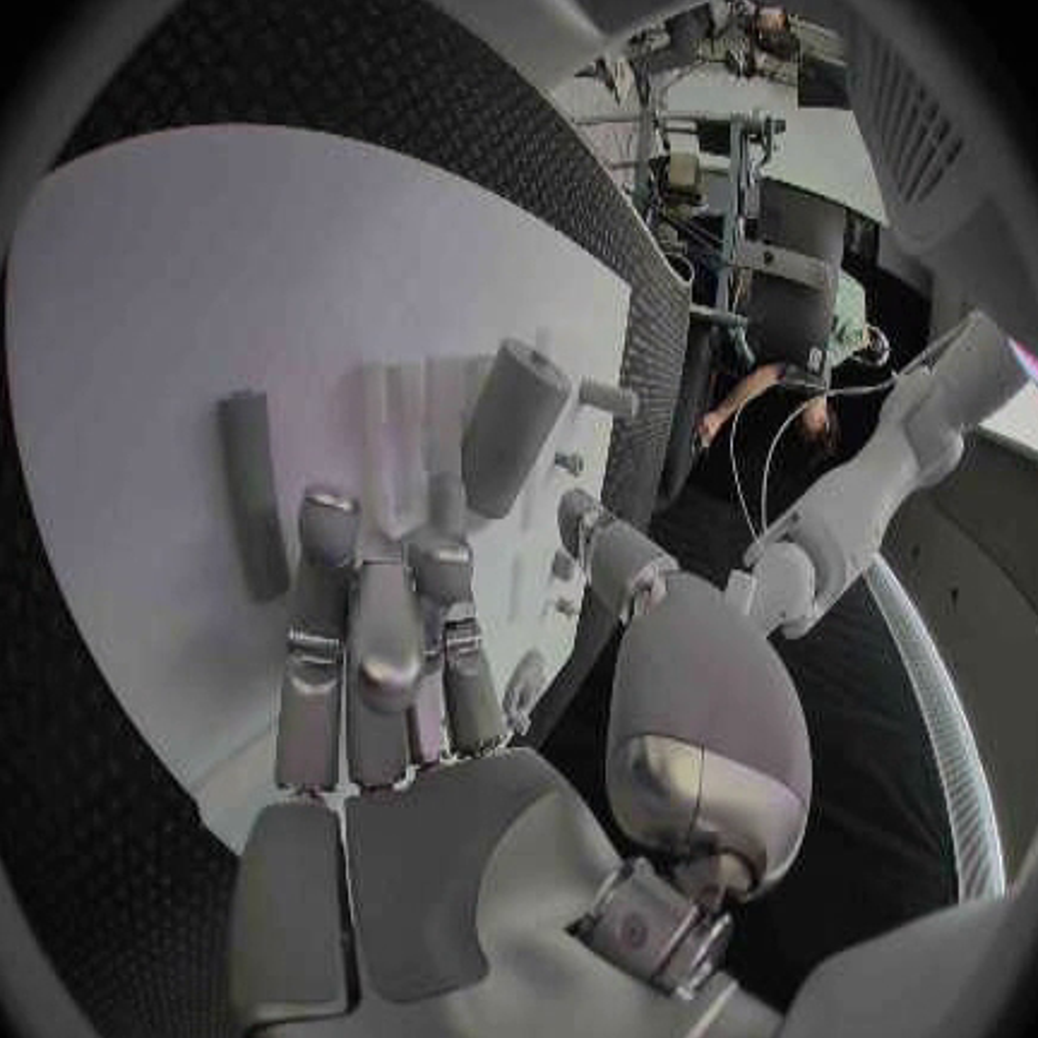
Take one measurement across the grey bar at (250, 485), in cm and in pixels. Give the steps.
Actual size ≈ 5.8 cm
Edge pixels: (239, 391), (265, 601)
Size in pixels = sqrt((265 - 239)^2 + (601 - 391)^2) = 212 px
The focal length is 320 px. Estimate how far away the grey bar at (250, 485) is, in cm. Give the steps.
Distance = focal length * actual size / size in pixels = 320 * 5.8 / 212 = 8.8 cm
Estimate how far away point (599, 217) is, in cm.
19.2
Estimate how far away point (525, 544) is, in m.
0.240
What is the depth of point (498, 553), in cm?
21.2
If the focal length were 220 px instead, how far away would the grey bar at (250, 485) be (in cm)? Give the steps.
Distance = focal length * actual size / size in pixels = 220 * 5.8 / 212 = 6.0 cm
